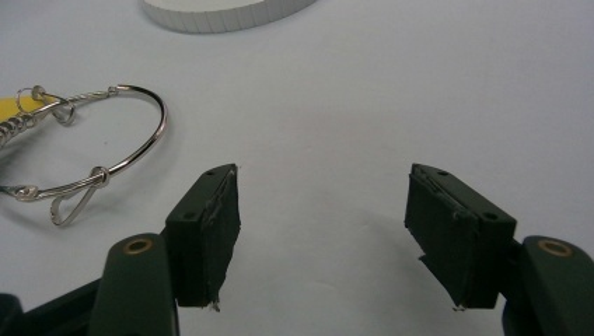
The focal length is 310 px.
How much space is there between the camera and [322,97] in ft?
0.542

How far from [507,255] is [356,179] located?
2.88 inches

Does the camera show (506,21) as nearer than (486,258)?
No

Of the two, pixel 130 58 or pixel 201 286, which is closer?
pixel 201 286

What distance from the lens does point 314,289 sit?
0.370ft

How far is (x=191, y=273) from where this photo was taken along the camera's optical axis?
6.5 centimetres

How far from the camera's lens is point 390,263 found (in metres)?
0.115

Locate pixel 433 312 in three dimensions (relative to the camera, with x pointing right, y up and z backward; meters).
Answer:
(0.047, -0.050, -0.104)

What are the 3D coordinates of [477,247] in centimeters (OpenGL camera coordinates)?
(4.0, -1.7, -6.6)

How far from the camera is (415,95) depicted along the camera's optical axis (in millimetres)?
159

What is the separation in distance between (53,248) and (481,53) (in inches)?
9.32

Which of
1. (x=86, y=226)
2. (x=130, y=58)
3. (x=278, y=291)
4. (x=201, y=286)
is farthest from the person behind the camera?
(x=130, y=58)

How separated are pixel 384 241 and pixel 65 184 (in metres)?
0.157

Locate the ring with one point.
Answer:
[105,150]

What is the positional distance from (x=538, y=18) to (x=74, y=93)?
28.9 cm

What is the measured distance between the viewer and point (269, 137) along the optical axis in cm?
15.4

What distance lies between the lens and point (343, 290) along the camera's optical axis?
0.365 feet

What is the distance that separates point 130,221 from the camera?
137 millimetres
